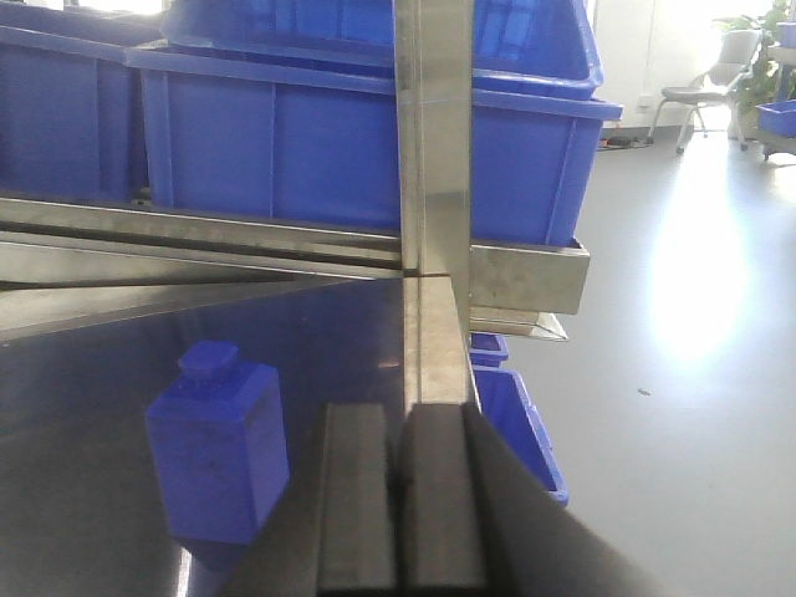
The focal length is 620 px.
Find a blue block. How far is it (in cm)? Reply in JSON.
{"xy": [214, 425], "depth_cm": 23.2}
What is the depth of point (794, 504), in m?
1.220
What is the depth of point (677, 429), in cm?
140.3
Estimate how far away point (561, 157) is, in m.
0.622
